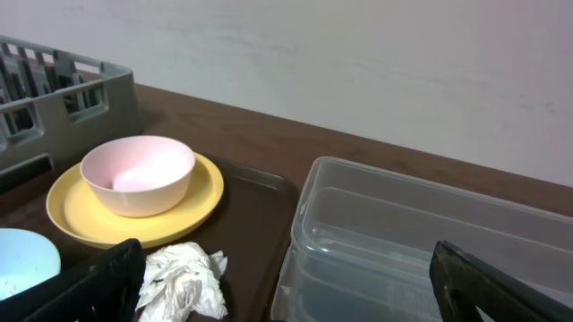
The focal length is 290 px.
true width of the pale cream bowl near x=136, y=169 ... 10.7cm
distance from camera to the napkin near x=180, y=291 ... 22.6cm
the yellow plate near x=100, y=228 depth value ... 29.4cm
